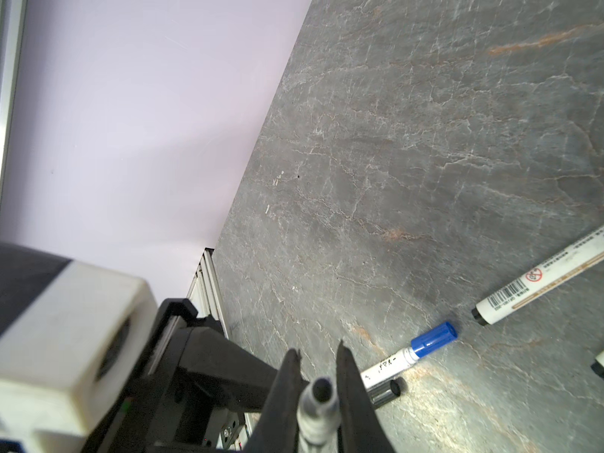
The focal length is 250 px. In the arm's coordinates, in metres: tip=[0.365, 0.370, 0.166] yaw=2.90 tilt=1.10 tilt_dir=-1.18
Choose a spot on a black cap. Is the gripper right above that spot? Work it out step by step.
Black cap: at (597, 367)
Going straight down, the gripper lands at: (469, 337)
Error right in the image ≈ 0.064 m
Error up in the image ≈ -0.010 m
Image right, in the arm's axes = (cos(yaw), sin(yaw)) = (cos(2.90), sin(2.90)) = (-0.971, 0.239)
Image up, in the arm's axes = (-sin(yaw), cos(yaw)) = (-0.239, -0.971)
Move = error right * image right + error up * image up = 0.064 * (-0.971, 0.239) + (-0.010) * (-0.239, -0.971) = (-0.060, 0.025) m
New position = tip + move = (0.365, 0.370) + (-0.060, 0.025) = (0.305, 0.395) m
Length of the move = sqrt((-0.060)^2 + 0.025^2) = 0.065 m
Lined up (within 0.02 m)? 0.065 >= 0.02, so no
